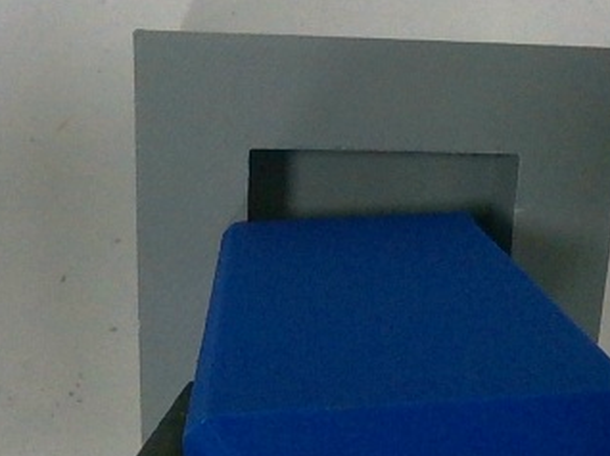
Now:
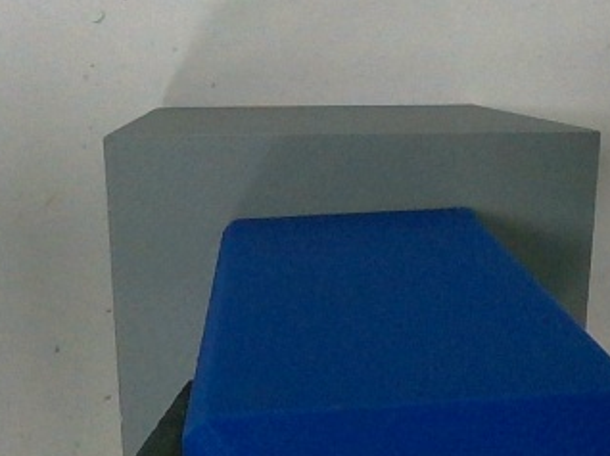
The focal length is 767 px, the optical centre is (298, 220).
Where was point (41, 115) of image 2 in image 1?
[56, 36]
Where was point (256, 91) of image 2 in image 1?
[275, 20]
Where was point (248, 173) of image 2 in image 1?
[277, 78]
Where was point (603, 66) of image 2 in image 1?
out of view
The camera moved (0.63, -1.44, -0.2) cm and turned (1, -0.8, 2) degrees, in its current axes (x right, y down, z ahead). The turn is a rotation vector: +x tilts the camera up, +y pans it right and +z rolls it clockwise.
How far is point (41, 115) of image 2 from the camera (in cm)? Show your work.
Same point in image 1: (56, 36)
Lens distortion: small
Corrected for the turn = (56, 36) rotated by (-1, 0.8, -2) degrees = (63, 59)
Parallax in y = 59 - 115 = -56 px
Pixels from centre = 59 - 220 = -161 px
Depth = (focal length * move down - pixels from centre * move ahead) / parallax = (767 * (-1.44) - (-161) * (-0.2)) / (-56) = (-1104.48 - 32.2) / (-56) = -1136.68 / (-56) = 20.3 cm
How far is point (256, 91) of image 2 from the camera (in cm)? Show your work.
Same point in image 1: (275, 20)
Lens distortion: small
Corrected for the turn = (275, 20) rotated by (-1, 0.8, -2) degrees = (279, 35)
Parallax in y = 35 - 91 = -56 px
Pixels from centre = 35 - 220 = -185 px
Depth = (focal length * move down - pixels from centre * move ahead) / parallax = (767 * (-1.44) - (-185) * (-0.2)) / (-56) = (-1104.48 - 37) / (-56) = -1141.48 / (-56) = 20.4 cm
